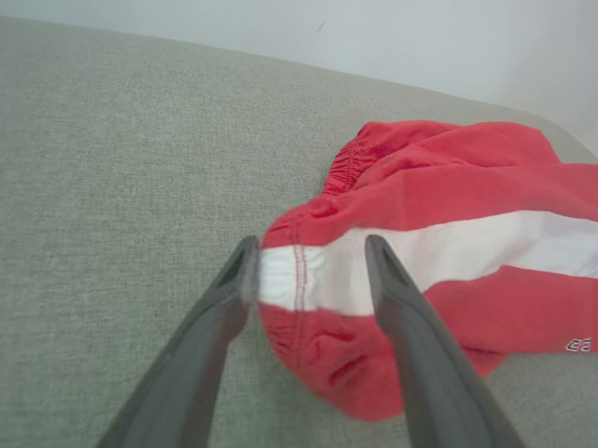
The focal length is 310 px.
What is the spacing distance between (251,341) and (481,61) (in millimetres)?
692

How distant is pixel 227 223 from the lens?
17.1cm

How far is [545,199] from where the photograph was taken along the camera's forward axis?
0.18 meters

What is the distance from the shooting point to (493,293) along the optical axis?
6.38 inches

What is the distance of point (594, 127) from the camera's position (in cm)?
76.8

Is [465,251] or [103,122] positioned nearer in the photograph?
[465,251]

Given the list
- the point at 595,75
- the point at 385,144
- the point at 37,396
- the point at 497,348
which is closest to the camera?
the point at 37,396

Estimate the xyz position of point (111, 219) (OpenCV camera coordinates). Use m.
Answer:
(-0.095, -0.002, 0.155)

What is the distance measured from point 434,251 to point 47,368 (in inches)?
6.99

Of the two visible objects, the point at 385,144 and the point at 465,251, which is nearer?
the point at 465,251

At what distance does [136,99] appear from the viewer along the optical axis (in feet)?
0.72

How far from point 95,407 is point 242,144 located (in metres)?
0.17

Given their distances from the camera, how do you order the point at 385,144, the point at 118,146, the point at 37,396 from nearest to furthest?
the point at 37,396, the point at 118,146, the point at 385,144

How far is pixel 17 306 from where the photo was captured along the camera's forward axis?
122 mm

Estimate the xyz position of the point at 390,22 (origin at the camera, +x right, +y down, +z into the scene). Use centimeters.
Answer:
(15.3, -33.7, 50.6)

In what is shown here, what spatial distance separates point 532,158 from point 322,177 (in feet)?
0.56

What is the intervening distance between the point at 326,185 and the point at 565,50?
0.74 metres

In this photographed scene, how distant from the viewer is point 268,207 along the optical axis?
0.609 feet

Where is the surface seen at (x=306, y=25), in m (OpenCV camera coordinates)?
(0.012, -0.315, 0.489)

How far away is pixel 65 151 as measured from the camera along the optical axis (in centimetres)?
17.3

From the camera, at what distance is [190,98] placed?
0.774ft

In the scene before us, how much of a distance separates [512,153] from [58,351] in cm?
30.4

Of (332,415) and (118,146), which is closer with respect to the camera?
(332,415)
